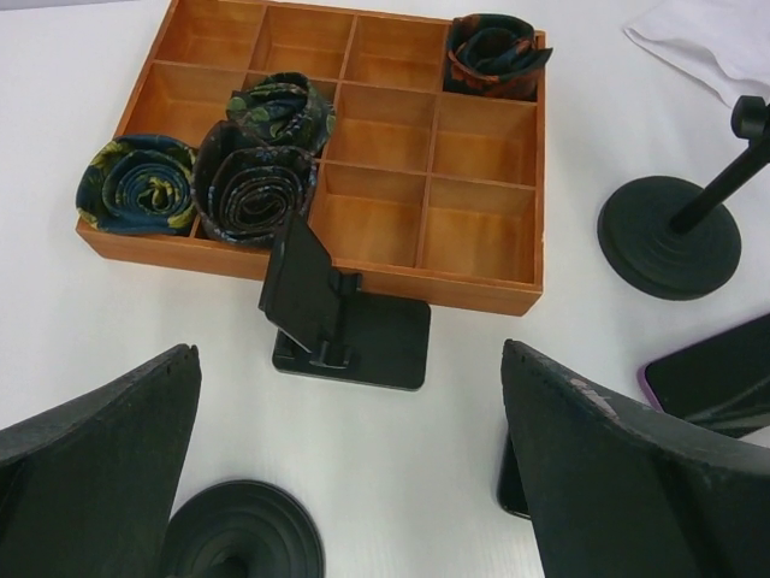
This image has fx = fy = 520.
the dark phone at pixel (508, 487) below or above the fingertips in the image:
below
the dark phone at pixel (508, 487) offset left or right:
right: 10.7 centimeters
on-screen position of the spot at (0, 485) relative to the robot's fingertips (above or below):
below
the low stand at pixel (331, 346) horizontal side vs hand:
left
